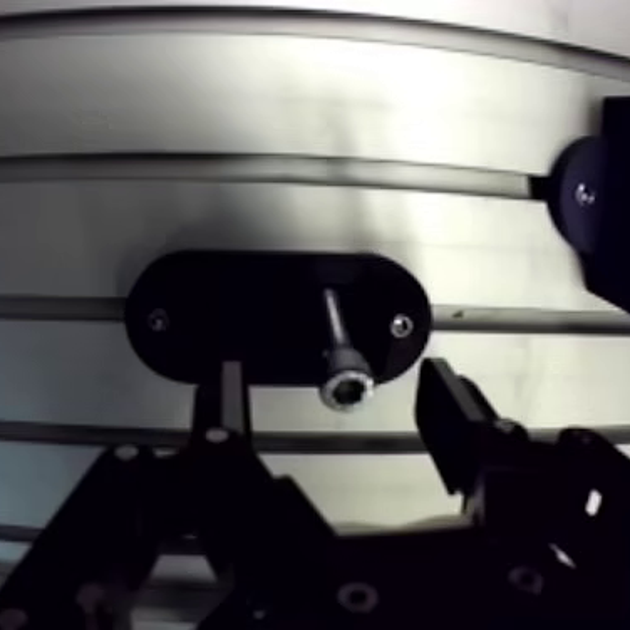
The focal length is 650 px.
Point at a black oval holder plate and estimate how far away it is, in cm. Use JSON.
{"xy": [220, 305], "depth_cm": 20.9}
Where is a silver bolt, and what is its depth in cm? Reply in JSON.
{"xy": [401, 324], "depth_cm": 21.2}
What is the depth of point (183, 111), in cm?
20.3
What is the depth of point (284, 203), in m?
0.212
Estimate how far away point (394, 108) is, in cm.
20.1
